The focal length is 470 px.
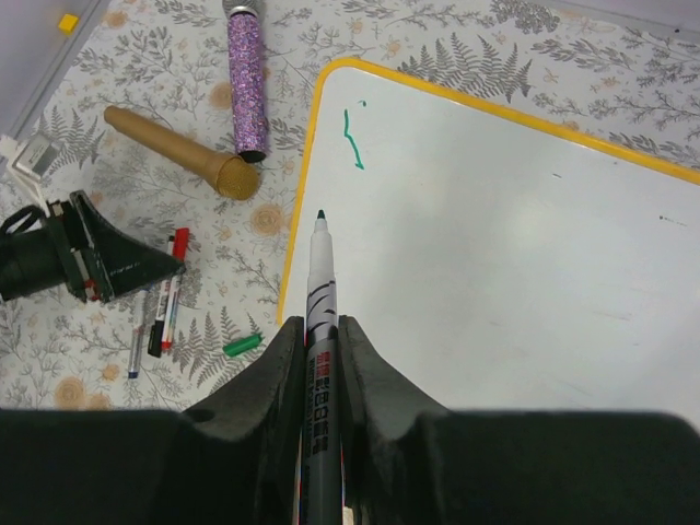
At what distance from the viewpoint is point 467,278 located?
0.361 meters

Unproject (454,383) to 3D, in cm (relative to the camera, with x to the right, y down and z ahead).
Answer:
(9.0, 10.5, 41.5)

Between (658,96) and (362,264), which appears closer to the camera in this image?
(362,264)

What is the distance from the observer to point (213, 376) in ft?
1.661

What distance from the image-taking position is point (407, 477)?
4.5 cm

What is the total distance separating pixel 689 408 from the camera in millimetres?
336

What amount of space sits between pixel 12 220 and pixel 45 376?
21.1 cm

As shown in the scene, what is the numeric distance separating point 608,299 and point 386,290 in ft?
0.528

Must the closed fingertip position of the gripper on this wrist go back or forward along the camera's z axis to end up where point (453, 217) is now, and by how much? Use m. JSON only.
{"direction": "forward", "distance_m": 0.194}

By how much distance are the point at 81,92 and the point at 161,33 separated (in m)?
0.137

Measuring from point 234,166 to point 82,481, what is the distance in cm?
51.4

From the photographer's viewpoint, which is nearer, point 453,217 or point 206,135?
point 453,217

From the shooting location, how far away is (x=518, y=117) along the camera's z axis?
0.296 meters

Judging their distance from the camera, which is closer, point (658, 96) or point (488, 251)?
point (488, 251)

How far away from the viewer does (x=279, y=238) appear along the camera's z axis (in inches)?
21.14

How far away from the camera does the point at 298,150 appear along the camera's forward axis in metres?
0.562

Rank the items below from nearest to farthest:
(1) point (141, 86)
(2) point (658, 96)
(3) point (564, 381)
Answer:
(3) point (564, 381) < (2) point (658, 96) < (1) point (141, 86)

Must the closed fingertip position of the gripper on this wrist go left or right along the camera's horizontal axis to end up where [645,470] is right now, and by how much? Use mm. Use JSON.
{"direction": "right", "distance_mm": 29}

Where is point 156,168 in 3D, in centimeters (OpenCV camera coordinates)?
(-24.3, -11.8, 58.2)

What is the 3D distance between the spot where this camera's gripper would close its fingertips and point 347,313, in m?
0.283

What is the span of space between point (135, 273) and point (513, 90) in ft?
1.481

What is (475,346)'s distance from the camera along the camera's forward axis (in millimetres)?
388

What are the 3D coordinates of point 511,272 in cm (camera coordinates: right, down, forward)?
(11.5, 0.7, 34.4)

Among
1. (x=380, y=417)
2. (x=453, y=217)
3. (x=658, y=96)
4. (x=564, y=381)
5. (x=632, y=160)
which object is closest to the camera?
(x=380, y=417)

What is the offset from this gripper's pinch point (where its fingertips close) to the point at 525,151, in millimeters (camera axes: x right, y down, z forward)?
(119, -89, 153)

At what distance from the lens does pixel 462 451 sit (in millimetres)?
33

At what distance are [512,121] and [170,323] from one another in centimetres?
40.6
